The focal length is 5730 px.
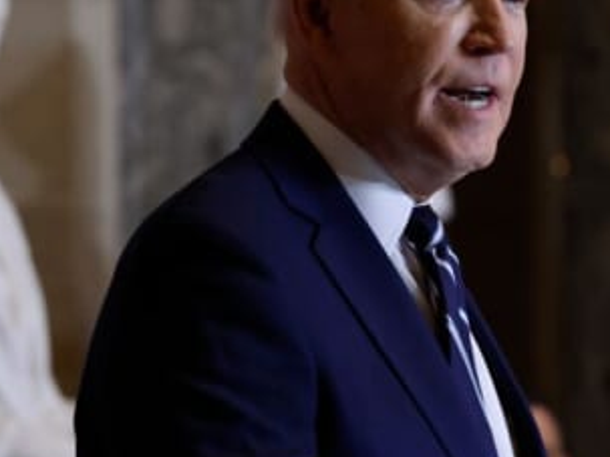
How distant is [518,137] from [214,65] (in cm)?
853

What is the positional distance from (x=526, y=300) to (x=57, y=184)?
360 inches

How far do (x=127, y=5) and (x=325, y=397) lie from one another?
9.35 m

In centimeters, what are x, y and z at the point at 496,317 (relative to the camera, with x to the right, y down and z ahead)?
(78, 36, 2346)

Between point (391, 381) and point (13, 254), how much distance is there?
235 inches

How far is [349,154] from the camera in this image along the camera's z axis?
5.95m

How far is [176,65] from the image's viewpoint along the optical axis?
14.9 metres

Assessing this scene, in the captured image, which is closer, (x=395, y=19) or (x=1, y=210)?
(x=395, y=19)

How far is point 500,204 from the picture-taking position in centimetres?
2350

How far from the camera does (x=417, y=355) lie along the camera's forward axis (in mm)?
5734

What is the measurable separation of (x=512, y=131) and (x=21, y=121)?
29.8 feet

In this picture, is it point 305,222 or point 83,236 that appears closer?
point 305,222

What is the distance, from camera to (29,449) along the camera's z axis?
10233mm

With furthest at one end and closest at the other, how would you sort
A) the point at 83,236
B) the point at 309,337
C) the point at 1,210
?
the point at 83,236
the point at 1,210
the point at 309,337

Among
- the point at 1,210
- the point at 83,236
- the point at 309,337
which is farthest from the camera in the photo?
the point at 83,236

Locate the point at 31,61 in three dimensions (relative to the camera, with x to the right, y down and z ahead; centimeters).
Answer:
(-70, -43, 1460)

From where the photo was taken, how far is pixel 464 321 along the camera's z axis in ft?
20.2

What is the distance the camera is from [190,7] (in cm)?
1493

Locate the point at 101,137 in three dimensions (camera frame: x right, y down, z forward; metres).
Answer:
(-0.52, -0.23, 14.71)

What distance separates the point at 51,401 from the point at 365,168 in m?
5.57

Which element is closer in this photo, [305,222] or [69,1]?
[305,222]

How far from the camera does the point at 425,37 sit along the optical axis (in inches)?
227

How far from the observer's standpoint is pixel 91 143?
1460cm
